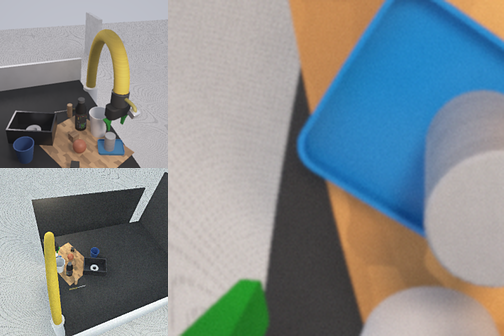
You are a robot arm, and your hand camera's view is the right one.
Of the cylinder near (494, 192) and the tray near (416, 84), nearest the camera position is the cylinder.
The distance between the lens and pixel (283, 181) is 9.5 in.
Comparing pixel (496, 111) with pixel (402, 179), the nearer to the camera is pixel (496, 111).
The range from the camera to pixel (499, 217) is 6.0 in.
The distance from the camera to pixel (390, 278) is 9.8 in.
